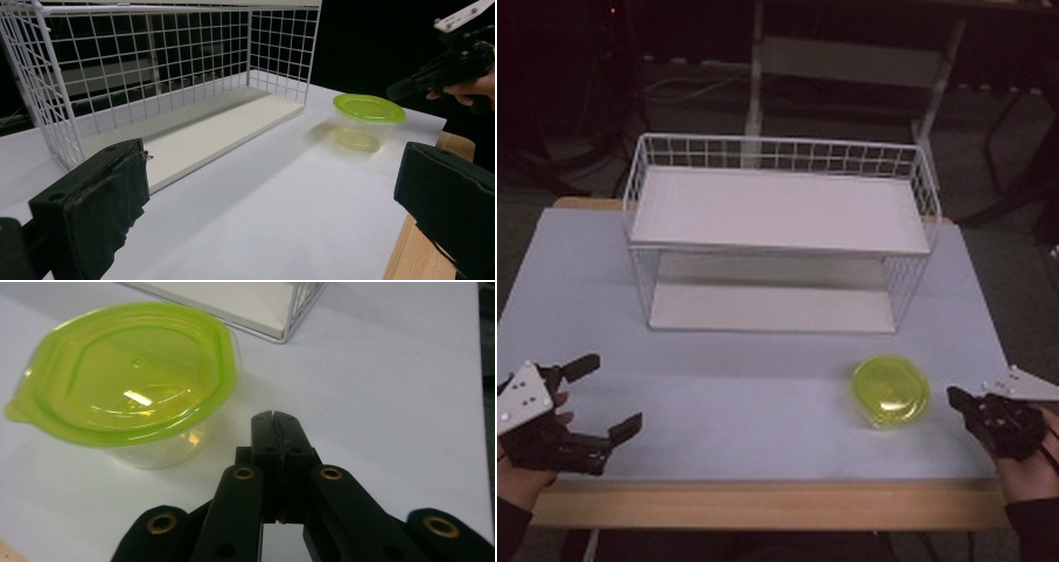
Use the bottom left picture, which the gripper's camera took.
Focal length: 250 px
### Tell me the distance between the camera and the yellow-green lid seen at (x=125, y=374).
Approximately 13 cm

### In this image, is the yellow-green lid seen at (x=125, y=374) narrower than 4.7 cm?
No

